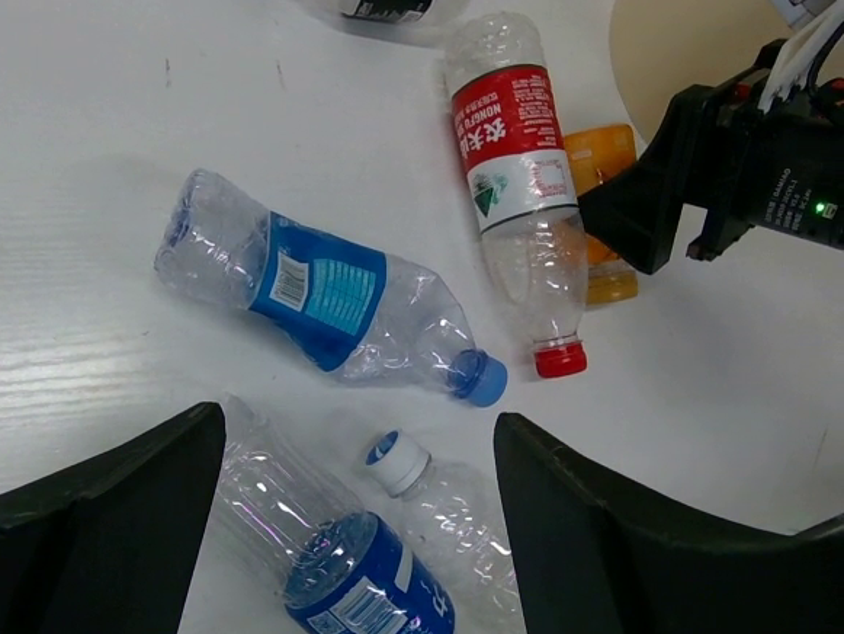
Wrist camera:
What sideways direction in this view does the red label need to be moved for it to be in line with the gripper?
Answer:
left
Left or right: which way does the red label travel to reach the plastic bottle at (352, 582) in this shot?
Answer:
left
